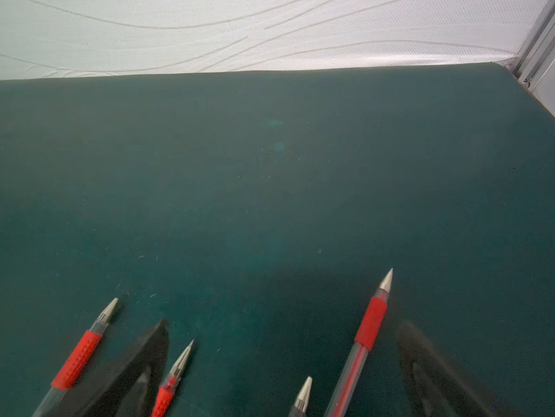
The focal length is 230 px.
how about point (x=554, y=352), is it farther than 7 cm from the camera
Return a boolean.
true

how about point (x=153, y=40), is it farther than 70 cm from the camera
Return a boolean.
false

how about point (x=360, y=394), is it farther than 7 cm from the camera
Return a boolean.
true

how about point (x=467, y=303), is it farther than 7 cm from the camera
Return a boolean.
true

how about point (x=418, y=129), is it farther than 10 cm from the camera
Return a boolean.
true

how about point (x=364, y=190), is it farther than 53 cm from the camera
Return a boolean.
false

